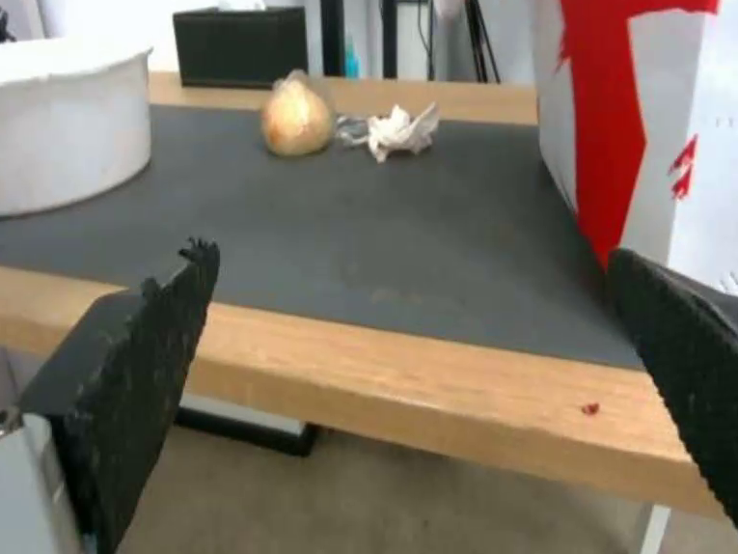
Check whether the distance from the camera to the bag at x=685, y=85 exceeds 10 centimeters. Yes
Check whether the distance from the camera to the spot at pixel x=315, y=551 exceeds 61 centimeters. Yes
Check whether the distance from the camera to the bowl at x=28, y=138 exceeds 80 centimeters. No
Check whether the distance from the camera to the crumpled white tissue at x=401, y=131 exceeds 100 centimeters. No
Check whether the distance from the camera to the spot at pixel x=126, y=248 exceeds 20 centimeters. Yes
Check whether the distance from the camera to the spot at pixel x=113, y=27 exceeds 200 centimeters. No
